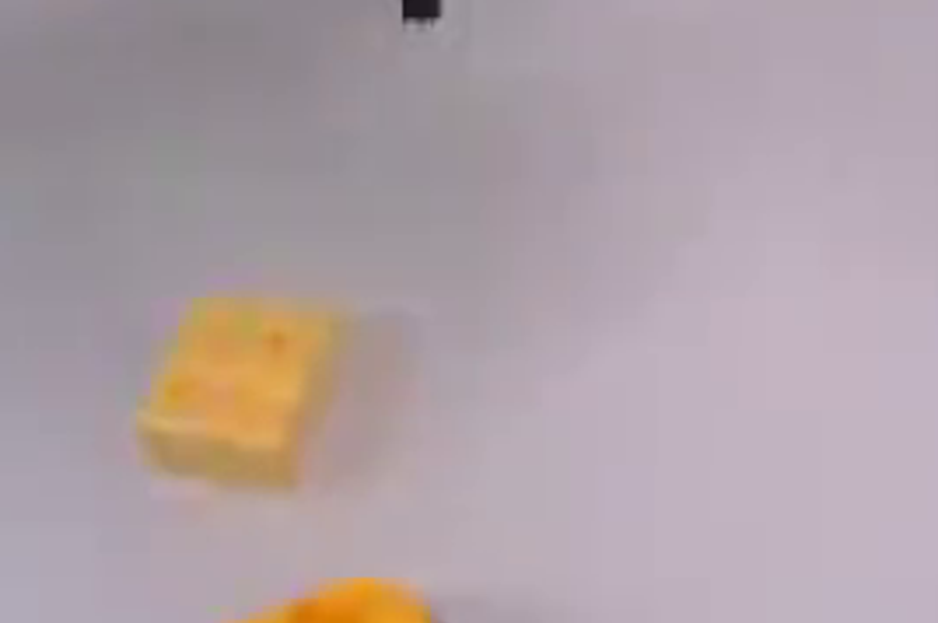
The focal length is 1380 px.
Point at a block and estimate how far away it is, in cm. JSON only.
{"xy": [243, 376], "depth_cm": 30.1}
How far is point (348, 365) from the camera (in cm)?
32.8
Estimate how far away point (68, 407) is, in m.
0.315
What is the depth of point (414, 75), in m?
0.390
